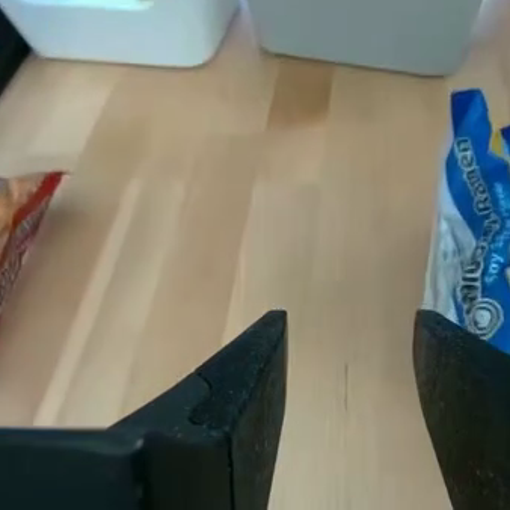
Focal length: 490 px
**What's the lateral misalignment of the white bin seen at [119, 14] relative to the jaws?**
6.2 inches to the left

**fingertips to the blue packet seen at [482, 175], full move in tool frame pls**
2.6 inches to the right; 0.5 inches up; 4.2 inches forward

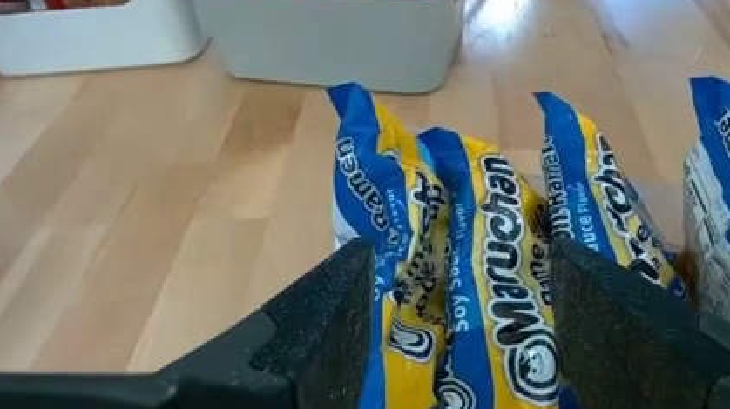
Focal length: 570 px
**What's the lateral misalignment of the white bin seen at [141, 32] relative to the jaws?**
8.5 inches to the left

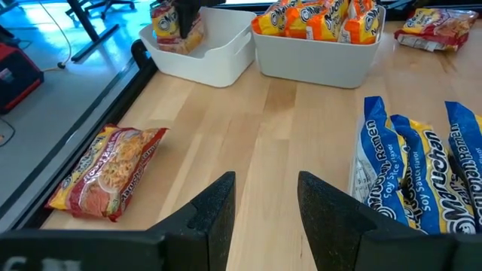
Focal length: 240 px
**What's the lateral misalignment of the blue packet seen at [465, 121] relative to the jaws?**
7.1 inches to the right

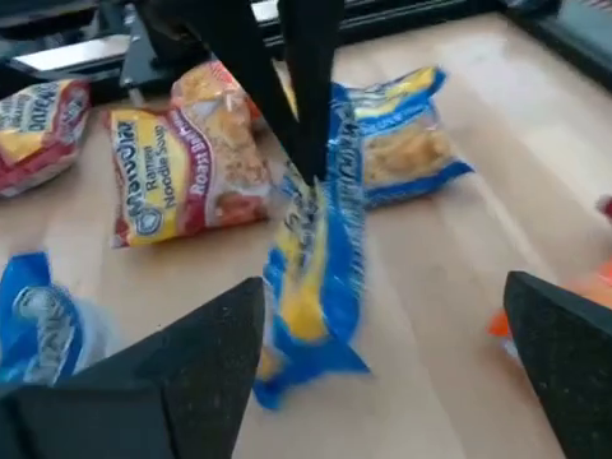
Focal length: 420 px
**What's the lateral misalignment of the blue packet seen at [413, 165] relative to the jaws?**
1.4 inches to the right

